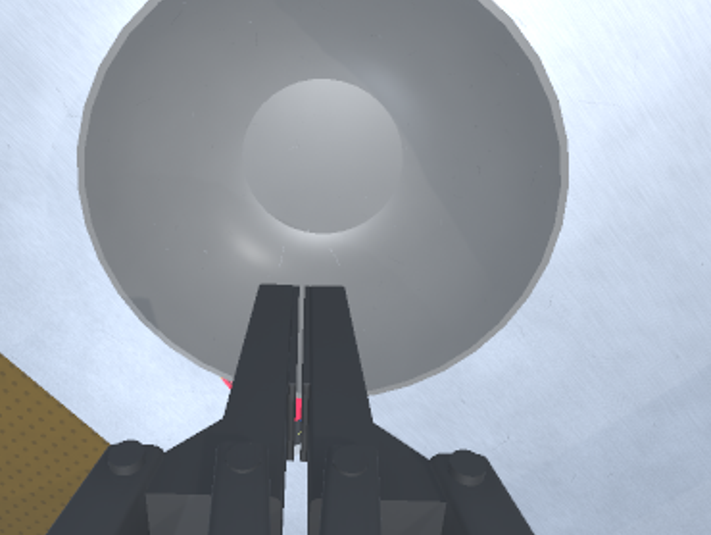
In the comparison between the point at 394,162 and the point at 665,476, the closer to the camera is the point at 394,162.
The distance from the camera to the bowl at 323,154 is 0.275 metres.
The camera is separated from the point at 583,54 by 0.260 metres.
